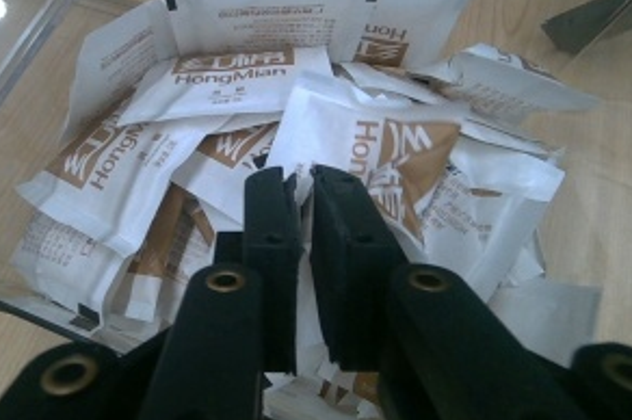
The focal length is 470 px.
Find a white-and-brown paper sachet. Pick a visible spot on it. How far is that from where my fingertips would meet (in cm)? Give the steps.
Where the fingertips would meet: pixel (293, 206), depth ≈ 11.2 cm
White-and-brown paper sachet: pixel (384, 139), depth ≈ 11.3 cm
Forward = object depth − fingertip depth = 11.3 − 11.2 = 0.1 cm
Right of the fingertips ≈ 2.2 cm
Down from the fingertips ≈ -1.6 cm
Total distance = √(forward² + right² + down²) = √(0.1² + 2.2² + (-1.6)²) = 2.7 cm
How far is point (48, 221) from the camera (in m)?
0.15
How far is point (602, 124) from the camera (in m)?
0.20
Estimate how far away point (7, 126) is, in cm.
21.9
